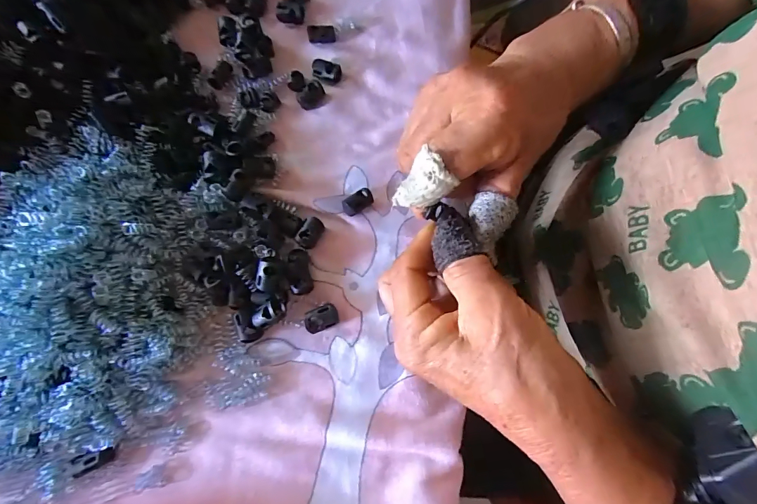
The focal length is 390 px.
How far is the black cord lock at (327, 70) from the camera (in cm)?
28.7
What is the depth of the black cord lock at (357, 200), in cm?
25.7
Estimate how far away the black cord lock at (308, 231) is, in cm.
25.3
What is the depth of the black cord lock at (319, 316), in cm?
24.1
